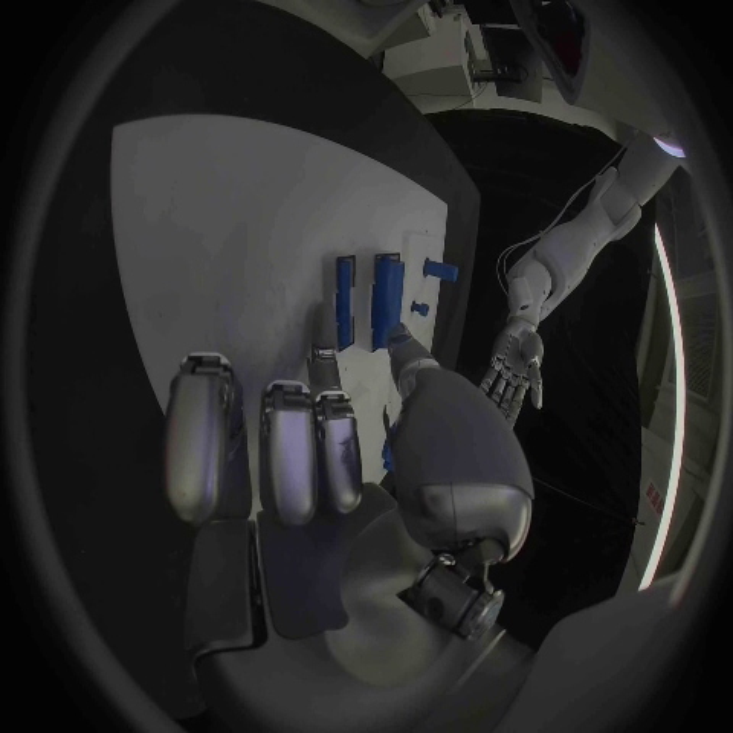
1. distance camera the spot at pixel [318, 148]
Approximately 10.9 centimetres
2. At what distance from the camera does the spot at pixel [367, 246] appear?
Approximately 17.1 centimetres
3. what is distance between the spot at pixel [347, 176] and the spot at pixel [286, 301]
Approximately 9.3 centimetres
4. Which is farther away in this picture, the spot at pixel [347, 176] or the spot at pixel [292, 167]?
The spot at pixel [347, 176]
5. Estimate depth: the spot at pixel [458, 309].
Approximately 55.4 centimetres
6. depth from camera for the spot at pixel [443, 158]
Approximately 25.9 centimetres
